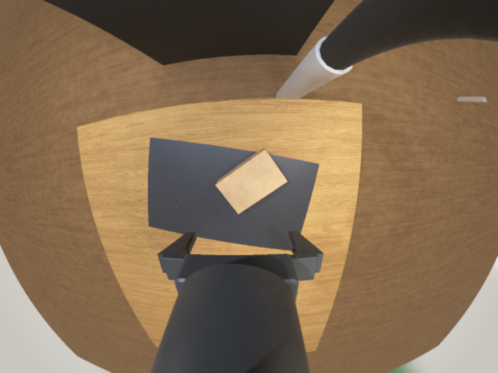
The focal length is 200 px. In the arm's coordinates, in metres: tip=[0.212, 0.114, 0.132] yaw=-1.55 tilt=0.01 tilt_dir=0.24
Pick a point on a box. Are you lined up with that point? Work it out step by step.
Box: pixel (250, 181)
Where the gripper would land: (246, 177)
Error right in the image ≈ 0.008 m
Error up in the image ≈ -0.009 m
Image right, in the arm's axes = (cos(yaw), sin(yaw)) = (cos(-1.55), sin(-1.55)) = (0.021, -1.000)
Image up, in the arm's axes = (-sin(yaw), cos(yaw)) = (1.000, 0.021)
Move = error right × image right + error up × image up = 0.008 × (0.021, -1.000) + (-0.009) × (1.000, 0.021) = (-0.009, -0.008) m
Goal = tip + move = (0.212, 0.114) + (-0.009, -0.008) = (0.203, 0.106) m
Distance to move = √((-0.009)² + (-0.008)²) = 0.012 m
Lined up (within 0.02 m)? 0.012 < 0.02, so yes
